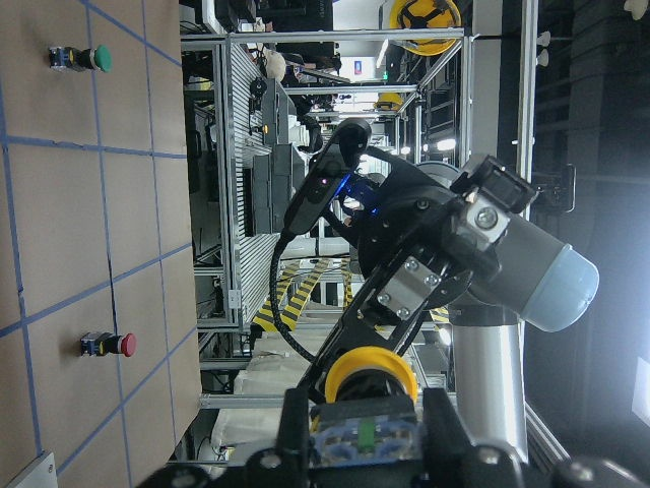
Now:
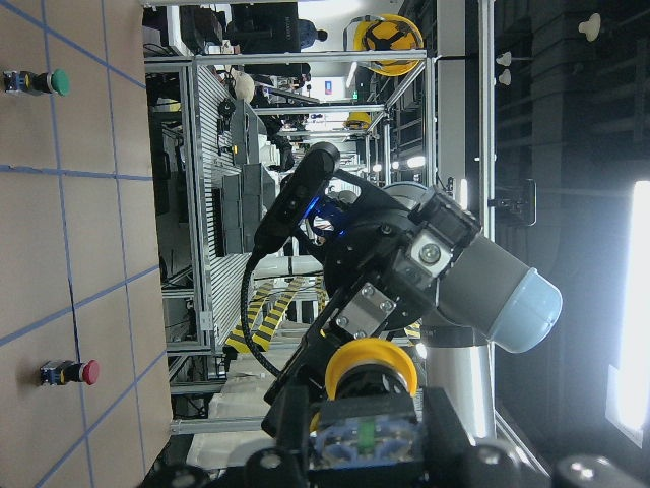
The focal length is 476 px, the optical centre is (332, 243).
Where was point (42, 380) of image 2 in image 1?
[82, 351]
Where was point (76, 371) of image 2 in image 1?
[114, 343]
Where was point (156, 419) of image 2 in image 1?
[187, 393]
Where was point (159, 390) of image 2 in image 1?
[190, 365]
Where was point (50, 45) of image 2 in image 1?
[92, 21]
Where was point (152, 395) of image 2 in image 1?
[184, 370]
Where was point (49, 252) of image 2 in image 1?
[89, 227]
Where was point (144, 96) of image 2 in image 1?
[180, 73]
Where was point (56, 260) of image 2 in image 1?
[96, 235]
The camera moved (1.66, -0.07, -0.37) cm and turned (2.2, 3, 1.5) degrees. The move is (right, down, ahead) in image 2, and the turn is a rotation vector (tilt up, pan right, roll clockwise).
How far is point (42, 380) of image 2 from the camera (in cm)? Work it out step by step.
Match in image 1: (82, 351)
Lens distortion: small
Without the rotation = (82, 351) rotated by (-2.2, -3, -1.5) degrees = (50, 381)
Shift in x = 50 - 42 = 8 px, too small to triangulate
Estimated depth ≈ 73.6 cm
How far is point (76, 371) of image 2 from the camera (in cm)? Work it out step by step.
Match in image 1: (114, 343)
Lens distortion: small
Without the rotation = (114, 343) rotated by (-2.2, -3, -1.5) degrees = (84, 371)
Shift in x = 84 - 76 = 8 px, too small to triangulate
Estimated depth ≈ 75.6 cm
